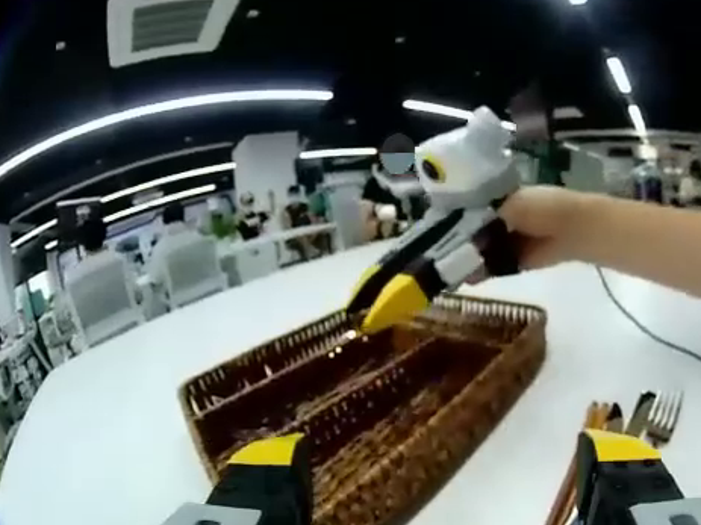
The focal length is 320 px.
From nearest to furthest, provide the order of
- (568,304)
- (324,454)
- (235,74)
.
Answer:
1. (324,454)
2. (568,304)
3. (235,74)

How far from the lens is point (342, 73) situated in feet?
10.36

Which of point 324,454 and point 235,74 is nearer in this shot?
point 324,454

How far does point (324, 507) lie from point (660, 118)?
193.33 inches

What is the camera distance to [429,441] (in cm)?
17.4

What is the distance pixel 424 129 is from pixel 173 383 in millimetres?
4227

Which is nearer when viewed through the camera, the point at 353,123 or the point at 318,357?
the point at 318,357

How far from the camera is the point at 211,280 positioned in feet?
6.43

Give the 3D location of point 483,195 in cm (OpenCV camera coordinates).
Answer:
(10.1, -5.4, 23.1)

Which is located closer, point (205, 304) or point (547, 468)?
point (547, 468)

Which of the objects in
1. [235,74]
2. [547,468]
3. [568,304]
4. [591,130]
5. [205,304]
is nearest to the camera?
[547,468]

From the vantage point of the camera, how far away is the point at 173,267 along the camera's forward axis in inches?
69.90

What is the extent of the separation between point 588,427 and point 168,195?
4569 millimetres

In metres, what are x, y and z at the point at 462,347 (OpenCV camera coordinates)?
(0.107, 0.081, 0.287)

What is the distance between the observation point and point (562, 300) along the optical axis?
0.42m

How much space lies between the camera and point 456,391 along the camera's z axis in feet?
0.88

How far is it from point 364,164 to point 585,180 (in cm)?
284.4

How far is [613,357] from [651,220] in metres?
0.16

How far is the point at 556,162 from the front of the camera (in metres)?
1.49

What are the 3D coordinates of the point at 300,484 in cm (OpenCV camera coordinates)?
(-2.0, 6.7, 8.2)

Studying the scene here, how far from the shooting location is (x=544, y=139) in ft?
4.85

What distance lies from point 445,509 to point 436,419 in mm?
63

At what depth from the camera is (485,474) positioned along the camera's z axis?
6.74 inches
